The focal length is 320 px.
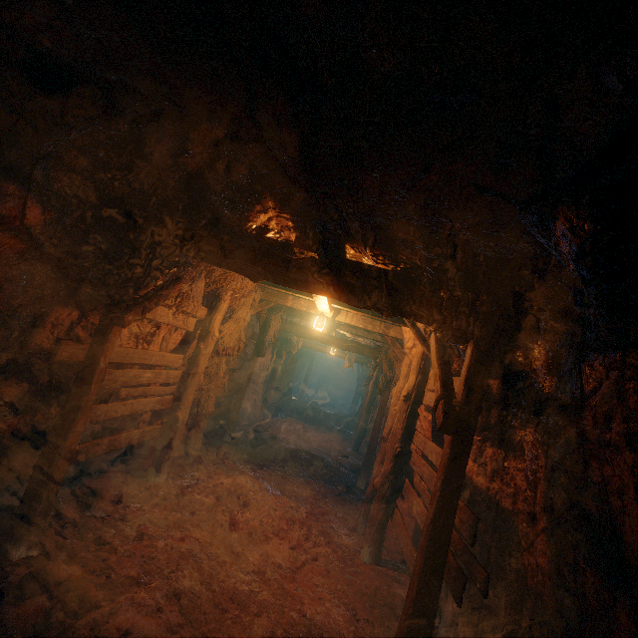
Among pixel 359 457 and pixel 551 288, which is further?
pixel 359 457

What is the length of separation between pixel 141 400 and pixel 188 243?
9.93 feet

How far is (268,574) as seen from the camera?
442 centimetres

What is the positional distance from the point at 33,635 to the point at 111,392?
2769 millimetres

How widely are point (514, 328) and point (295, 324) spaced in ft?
25.1

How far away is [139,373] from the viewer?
192 inches

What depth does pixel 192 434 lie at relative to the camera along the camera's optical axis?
7074 millimetres

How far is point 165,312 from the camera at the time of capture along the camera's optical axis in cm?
507

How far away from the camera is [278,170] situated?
300 centimetres

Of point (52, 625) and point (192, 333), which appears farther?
point (192, 333)

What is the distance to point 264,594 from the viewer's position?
3.98m

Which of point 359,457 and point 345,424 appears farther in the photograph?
point 345,424

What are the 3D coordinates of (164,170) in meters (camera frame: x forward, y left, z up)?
(3.54, 1.71, 1.64)

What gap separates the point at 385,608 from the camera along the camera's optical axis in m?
4.47

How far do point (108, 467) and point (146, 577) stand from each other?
9.09 ft

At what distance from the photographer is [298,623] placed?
143 inches

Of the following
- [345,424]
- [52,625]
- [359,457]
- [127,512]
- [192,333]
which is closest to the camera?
[52,625]

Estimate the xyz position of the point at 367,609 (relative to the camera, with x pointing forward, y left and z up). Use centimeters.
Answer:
(439, -67, -400)

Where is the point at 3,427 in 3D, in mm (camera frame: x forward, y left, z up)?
(3697, 3657, -1254)

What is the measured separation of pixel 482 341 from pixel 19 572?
17.4ft

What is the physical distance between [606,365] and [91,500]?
6471 millimetres

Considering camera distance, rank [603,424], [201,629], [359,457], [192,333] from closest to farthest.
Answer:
[603,424], [201,629], [192,333], [359,457]

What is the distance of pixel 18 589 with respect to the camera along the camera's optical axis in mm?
3049
